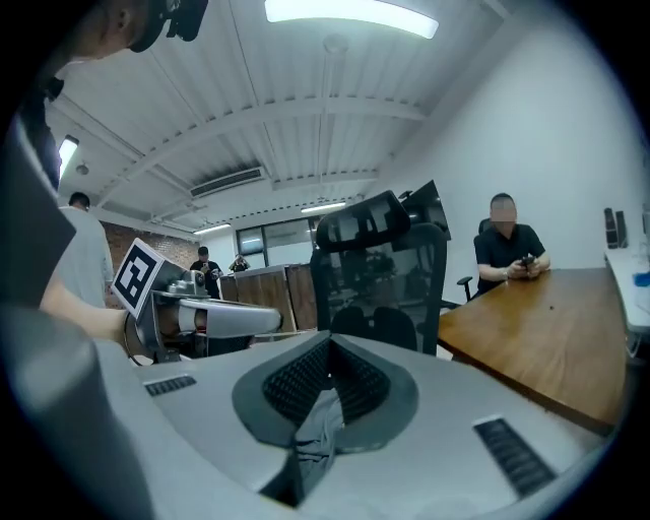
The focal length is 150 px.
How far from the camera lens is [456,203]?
4.709 feet

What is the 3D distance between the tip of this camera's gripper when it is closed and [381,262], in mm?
410

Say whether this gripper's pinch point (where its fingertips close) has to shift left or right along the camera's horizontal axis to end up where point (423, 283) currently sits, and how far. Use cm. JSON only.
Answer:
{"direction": "right", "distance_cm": 27.0}

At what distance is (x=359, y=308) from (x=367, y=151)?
2.885m

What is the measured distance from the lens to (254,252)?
3.888 metres

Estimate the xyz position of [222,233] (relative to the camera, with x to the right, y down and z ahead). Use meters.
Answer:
(-2.955, -0.734, 3.774)

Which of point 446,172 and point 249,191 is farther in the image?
point 249,191

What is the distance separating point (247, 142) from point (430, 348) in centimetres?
267.6

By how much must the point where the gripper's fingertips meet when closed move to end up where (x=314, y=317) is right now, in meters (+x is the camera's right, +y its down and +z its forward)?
(-0.168, 0.685, 1.753)

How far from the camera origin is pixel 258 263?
391.8cm

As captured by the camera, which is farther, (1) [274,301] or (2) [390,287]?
(1) [274,301]

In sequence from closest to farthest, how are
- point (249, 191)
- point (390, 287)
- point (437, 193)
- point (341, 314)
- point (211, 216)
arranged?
point (390, 287)
point (341, 314)
point (437, 193)
point (249, 191)
point (211, 216)

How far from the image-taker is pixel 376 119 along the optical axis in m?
1.630

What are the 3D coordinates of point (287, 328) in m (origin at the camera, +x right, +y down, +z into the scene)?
(-0.520, 0.898, 1.844)

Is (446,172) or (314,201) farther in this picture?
(314,201)

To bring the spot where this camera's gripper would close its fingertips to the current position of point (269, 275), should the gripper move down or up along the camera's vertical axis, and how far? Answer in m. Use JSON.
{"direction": "down", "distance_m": 0.155}

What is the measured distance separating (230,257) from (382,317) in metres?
4.441

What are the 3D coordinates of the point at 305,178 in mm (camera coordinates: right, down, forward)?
(-479, -1687, 2949)

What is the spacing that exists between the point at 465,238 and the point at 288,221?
3762 millimetres

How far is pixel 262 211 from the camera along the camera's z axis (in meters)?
3.896

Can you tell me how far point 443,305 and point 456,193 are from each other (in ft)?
5.050

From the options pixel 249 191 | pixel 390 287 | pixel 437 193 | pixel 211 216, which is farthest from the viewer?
pixel 211 216

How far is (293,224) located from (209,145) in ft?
8.773

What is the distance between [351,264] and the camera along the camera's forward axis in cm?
54.2

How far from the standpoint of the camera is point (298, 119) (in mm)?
1504

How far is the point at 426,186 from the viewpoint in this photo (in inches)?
57.71

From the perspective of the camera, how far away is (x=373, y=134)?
1.943 metres
